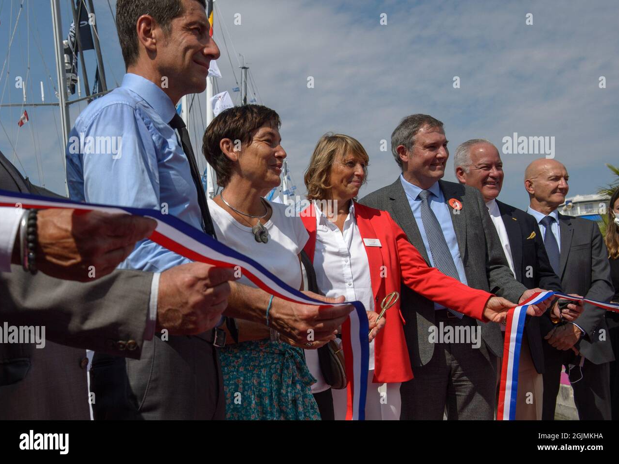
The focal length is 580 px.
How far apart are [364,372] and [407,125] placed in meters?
2.43

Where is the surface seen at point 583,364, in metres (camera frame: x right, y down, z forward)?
(2.36, 1.14, 5.02)

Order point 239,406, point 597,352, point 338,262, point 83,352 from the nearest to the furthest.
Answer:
1. point 83,352
2. point 239,406
3. point 338,262
4. point 597,352

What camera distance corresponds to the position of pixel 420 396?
12.5 feet

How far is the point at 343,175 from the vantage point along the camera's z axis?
159 inches

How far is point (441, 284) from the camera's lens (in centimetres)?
372

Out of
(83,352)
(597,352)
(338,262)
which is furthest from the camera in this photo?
(597,352)

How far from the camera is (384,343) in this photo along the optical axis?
3639 millimetres

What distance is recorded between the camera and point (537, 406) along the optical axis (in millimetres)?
4487

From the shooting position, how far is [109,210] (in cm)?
127

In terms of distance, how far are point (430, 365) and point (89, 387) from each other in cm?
241

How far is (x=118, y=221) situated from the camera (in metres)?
1.22

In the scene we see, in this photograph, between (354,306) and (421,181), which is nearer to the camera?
(354,306)

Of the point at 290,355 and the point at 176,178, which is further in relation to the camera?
the point at 290,355

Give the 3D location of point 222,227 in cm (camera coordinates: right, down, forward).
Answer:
(-44, -2, 294)

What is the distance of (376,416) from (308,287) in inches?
39.3

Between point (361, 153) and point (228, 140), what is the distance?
121 cm

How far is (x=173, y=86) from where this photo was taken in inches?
92.3

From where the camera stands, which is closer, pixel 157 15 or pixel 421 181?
pixel 157 15

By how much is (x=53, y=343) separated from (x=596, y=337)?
4530mm

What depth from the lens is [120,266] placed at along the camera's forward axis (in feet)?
6.51

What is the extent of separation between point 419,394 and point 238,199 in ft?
5.87
